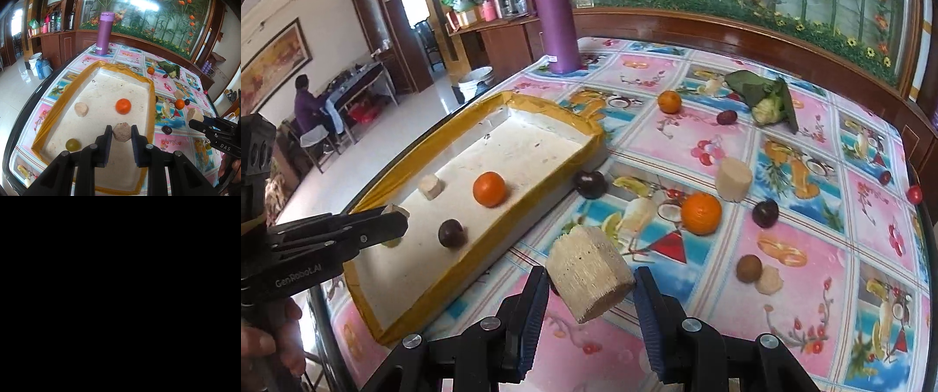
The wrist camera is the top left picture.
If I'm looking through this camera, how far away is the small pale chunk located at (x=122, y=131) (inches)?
Approx. 4.3 inches
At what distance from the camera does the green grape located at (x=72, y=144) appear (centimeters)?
Approx. 13.4 centimeters
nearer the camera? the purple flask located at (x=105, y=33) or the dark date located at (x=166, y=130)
The dark date
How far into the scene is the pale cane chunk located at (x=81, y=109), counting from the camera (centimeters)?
Approx. 18.8 centimeters
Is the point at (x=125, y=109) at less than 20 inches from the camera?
Yep
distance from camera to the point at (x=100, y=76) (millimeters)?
Approx. 294 millimeters
